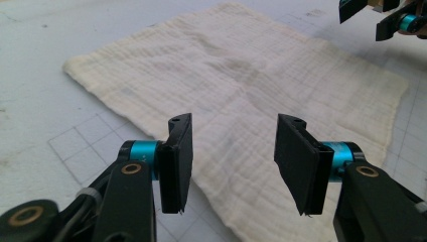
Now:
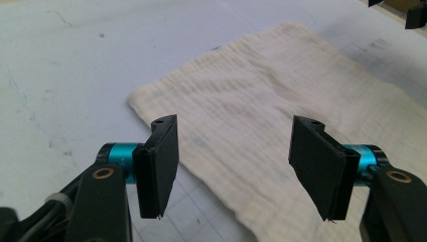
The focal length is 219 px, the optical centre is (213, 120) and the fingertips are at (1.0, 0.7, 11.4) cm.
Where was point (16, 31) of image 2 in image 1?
out of view
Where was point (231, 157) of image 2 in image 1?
[156, 100]
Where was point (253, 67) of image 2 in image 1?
[186, 36]
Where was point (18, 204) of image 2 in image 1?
out of view
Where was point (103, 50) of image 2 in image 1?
[44, 36]
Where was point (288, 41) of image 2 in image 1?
[224, 16]
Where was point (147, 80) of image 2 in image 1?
[83, 52]
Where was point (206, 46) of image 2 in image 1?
[144, 25]
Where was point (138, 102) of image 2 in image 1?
[71, 67]
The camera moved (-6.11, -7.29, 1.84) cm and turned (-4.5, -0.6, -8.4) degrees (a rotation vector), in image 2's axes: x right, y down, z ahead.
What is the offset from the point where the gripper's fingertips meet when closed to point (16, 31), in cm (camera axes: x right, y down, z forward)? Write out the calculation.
In image 1: out of view, so can't triangulate
Depth ≈ 21.8 cm
Right of the camera ≈ -19.8 cm
Down from the camera ≈ -8.9 cm
Offset = (right, down, depth) - fingertips = (-19.8, -8.9, 21.8) - (1.0, 0.7, 11.4) = (-20.8, -9.6, 10.4) cm
If I closed now, would that point be between the fingertips? no
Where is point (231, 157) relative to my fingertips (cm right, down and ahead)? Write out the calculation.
In image 1: (156, 100)
Lens distortion: small
Corrected for the turn = (156, 100) rotated by (4.5, 0.6, 8.4) degrees = (163, 75)
Disparity in y = 75 - 157 = -82 px
Pixels from centre = 75 - 120 = -45 px
Depth = (focal length * move down - pixels from centre * move ahead) / disparity = (219 * (-7.29) - (-45) * 1.84) / (-82) = (-1596.51 - (-82.8)) / (-82) = -1513.71 / (-82) = 18.5 cm
Right of the camera = (x - centre x) * depth / focal length = (231 - 213) * 18.5 / 219 = 1.5 cm
Down from the camera = (y - centre y) * depth / focal length = (157 - 120) * 18.5 / 219 = 3.1 cm
Offset = (right, down, depth) - fingertips = (1.5, 3.1, 18.5) - (1.0, 0.7, 11.4) = (0.5, 2.4, 7.1) cm
If I closed now, would that point be between the fingertips? no
